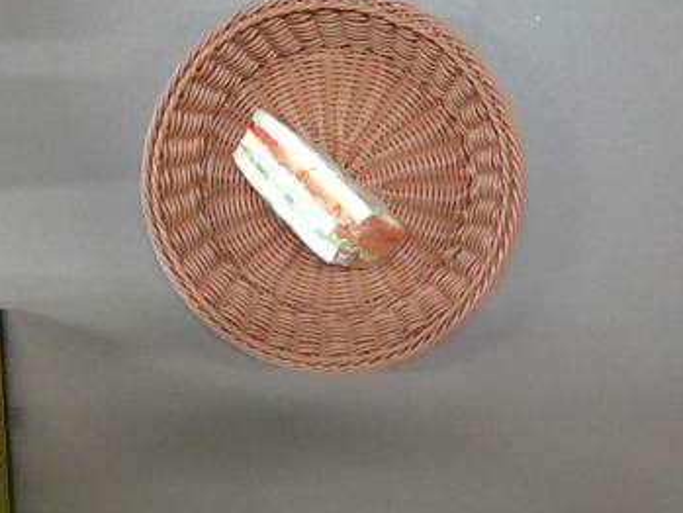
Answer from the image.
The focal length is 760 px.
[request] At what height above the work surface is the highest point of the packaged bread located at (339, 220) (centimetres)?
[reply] 12.8 cm.
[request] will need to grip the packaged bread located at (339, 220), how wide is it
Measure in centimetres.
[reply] 5.6 cm.
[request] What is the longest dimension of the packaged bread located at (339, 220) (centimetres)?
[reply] 15.1 cm.
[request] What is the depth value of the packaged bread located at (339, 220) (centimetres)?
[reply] 52.0 cm.
